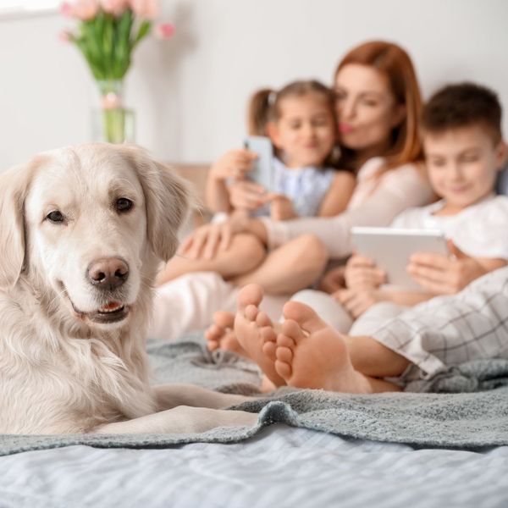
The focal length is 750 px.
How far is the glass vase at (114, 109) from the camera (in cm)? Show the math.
Edge pixels: (114, 80), (114, 143)
Actual size ≈ 27.5 cm
Size in the image = 143 − 80 = 63 px
Distance from the camera = focal length × actual size / size in the image = 750 × 27.5 / 63 = 327.4 cm
